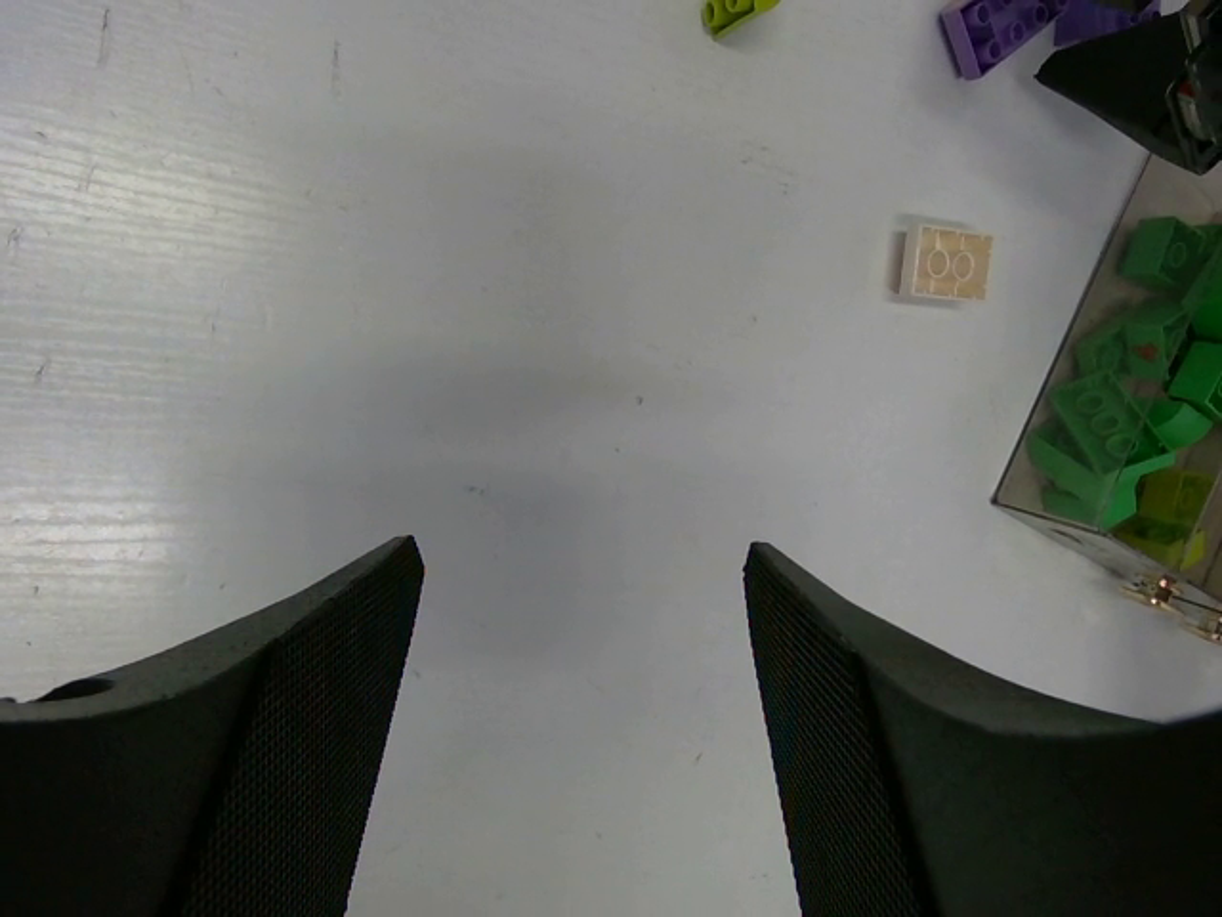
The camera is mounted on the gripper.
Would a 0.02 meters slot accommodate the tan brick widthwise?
nope

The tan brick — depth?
around 0.338 meters

